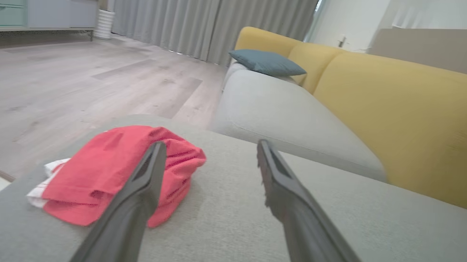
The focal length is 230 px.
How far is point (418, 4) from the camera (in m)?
1.534
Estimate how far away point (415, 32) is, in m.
1.275
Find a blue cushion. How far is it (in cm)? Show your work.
Location: (266, 62)
Edge pixels: (229, 52), (306, 73)
Span in pixels = sqrt((306 - 229)^2 + (73 - 52)^2) = 80 px
Physical span ≈ 64.5 cm
Depth = focal length * physical span / span in pixels = 230 * 64.5 / 80 = 185.4 cm
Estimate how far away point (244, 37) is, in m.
2.824
